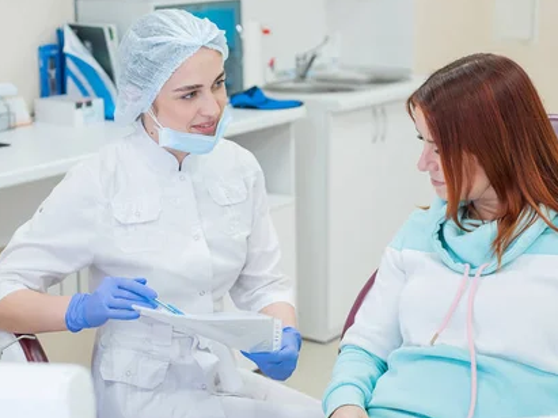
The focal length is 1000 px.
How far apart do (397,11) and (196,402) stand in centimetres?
275

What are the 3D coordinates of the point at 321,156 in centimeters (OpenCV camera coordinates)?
(15, -18, 347)

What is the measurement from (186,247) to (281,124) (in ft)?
5.11

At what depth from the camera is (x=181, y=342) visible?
1.79 m

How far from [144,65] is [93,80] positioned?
4.39ft

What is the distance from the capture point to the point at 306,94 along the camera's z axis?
3.58m

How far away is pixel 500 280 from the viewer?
1523 millimetres

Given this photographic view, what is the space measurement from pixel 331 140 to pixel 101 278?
1718mm

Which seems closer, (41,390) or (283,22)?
(41,390)

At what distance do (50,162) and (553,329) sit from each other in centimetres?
144

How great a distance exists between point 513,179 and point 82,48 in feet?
6.26

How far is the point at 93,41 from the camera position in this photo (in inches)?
122

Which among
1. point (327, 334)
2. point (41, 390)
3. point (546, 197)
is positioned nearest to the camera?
point (41, 390)

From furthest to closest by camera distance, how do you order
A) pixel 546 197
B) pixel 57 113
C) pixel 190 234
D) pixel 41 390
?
pixel 57 113, pixel 190 234, pixel 546 197, pixel 41 390

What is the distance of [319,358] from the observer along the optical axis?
3.47 meters

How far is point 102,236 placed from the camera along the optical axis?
1769 mm

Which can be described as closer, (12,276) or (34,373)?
(34,373)

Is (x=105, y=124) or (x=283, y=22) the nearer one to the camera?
(x=105, y=124)

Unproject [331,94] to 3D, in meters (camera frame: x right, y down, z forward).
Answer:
(0.19, -0.41, 3.54)

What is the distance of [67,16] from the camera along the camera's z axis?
127 inches

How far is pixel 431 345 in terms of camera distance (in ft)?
5.10

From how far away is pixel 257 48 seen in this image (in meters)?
3.71

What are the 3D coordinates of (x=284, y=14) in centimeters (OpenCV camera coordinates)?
(2, -79, 403)
